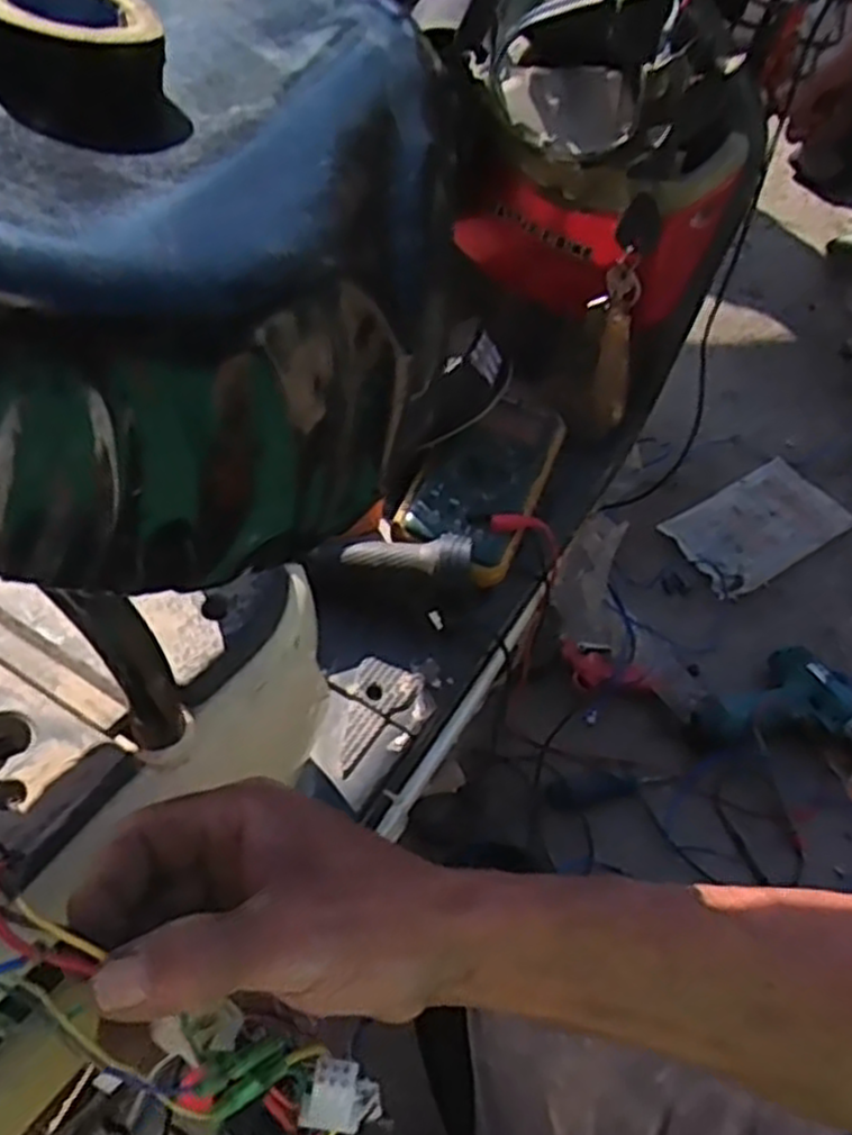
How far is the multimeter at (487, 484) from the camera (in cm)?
68.9
